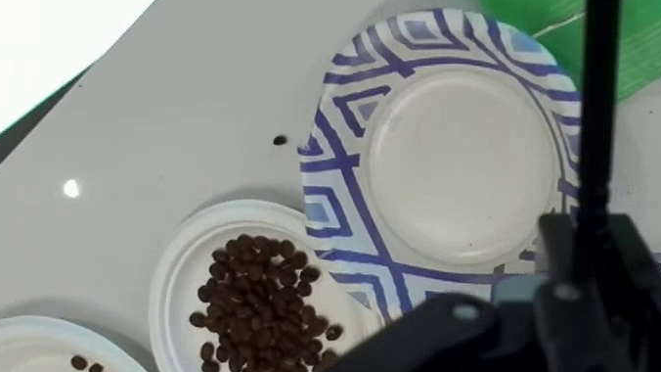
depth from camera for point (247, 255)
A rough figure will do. 16 inches.
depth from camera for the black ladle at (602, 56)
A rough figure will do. 5 inches.
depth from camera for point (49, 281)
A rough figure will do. 19 inches.
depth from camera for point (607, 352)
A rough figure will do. 4 inches.
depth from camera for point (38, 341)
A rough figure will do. 19 inches.
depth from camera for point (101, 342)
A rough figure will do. 18 inches.
